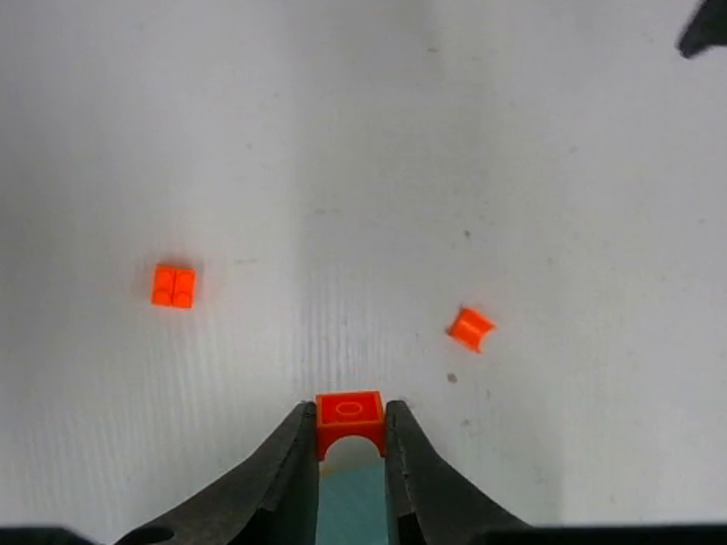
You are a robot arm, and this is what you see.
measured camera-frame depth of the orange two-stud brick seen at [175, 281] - 9.8 in
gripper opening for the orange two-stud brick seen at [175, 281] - 0.6 in
